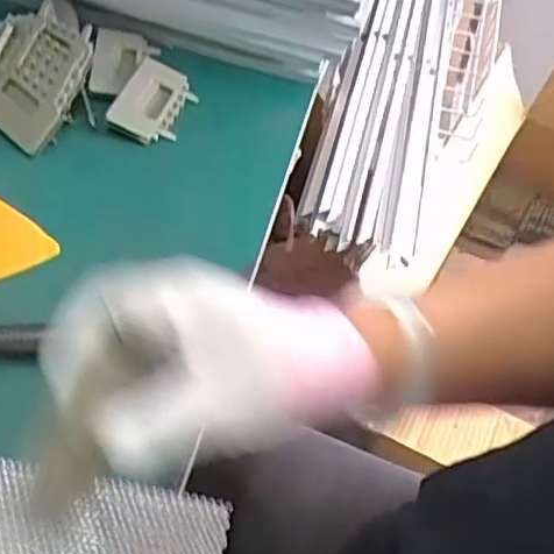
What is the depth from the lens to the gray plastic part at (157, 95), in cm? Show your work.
Opposite edges: (174, 69), (132, 138)
Real size across the line of sight ≈ 6.8 cm
Size in the image = √((174 − 132)² + (138 − 69)²) = 81 px
Focal length ≈ 720 px
Distance from the camera = focal length × real size / size in the image = 720 × 6.8 / 81 = 60.4 cm
